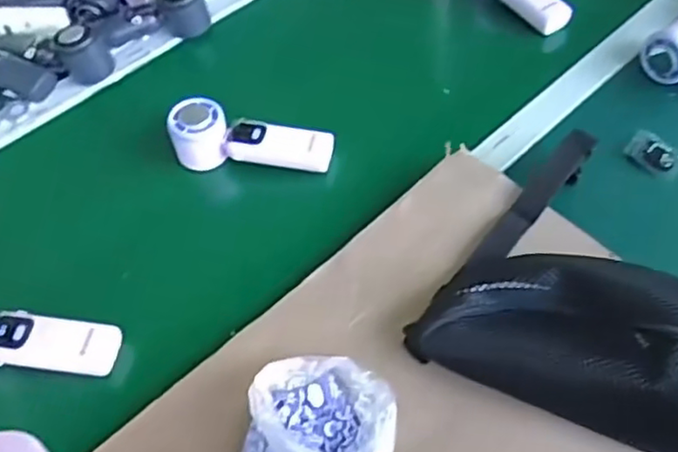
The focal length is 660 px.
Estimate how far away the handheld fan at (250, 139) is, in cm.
67.8
